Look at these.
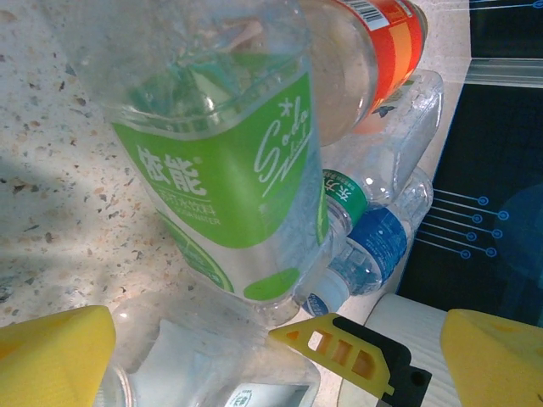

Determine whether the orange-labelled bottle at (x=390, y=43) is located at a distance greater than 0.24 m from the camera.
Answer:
no
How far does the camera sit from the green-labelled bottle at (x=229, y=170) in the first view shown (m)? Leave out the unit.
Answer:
0.09
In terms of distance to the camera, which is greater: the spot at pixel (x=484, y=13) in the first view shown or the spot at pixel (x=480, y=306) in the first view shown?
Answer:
spot at pixel (x=480, y=306) in the first view shown
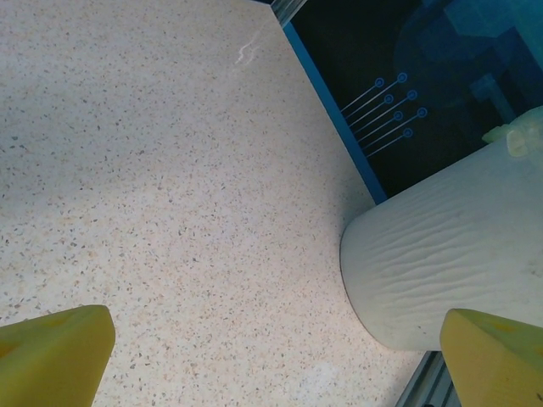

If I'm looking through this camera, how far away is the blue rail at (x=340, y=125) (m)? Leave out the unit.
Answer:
0.66
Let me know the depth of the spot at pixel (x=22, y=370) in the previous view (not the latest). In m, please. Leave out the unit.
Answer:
0.06
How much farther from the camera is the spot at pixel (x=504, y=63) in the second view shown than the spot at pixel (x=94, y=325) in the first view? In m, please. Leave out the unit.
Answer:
0.41
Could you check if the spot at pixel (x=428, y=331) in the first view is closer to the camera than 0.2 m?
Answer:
no
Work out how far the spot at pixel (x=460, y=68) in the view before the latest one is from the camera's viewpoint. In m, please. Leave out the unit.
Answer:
0.56
